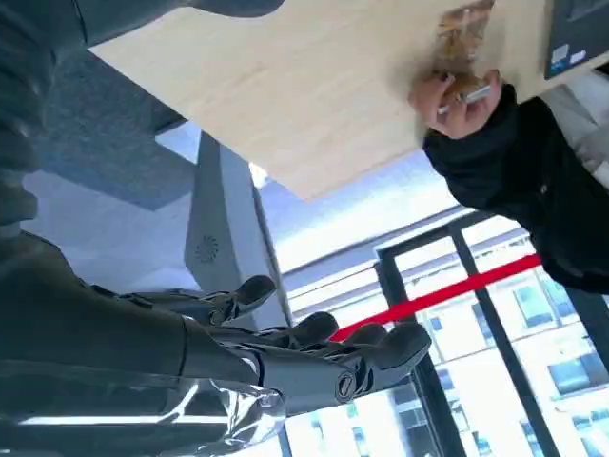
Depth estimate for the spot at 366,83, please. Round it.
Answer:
0.44 metres
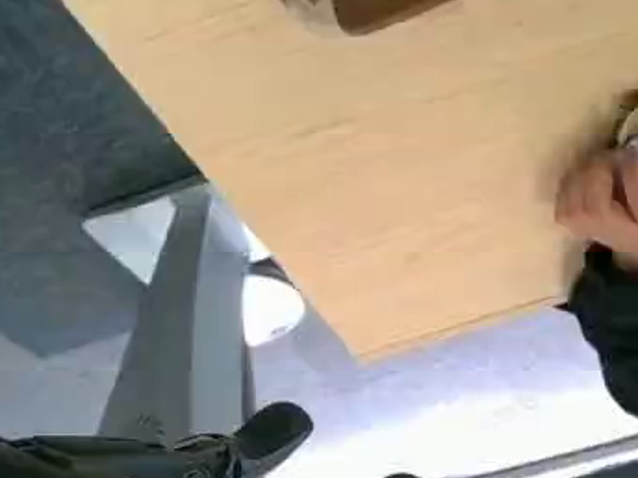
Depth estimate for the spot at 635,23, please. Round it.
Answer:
0.45 metres
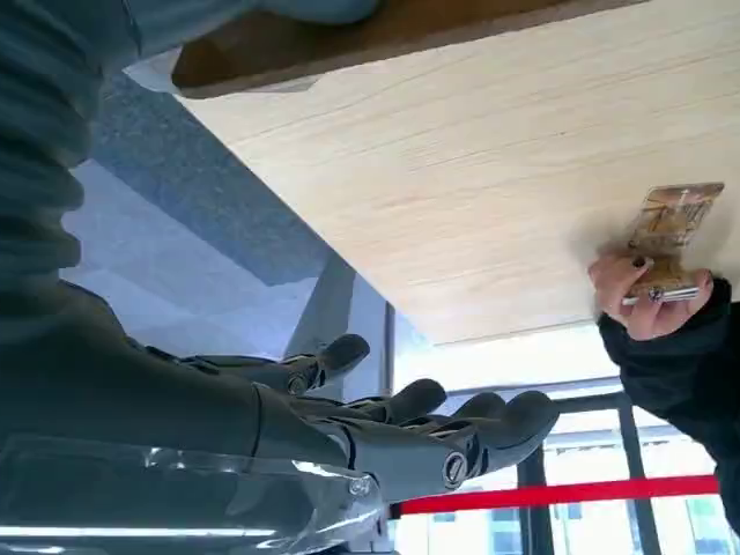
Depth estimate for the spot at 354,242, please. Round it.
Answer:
0.43 metres
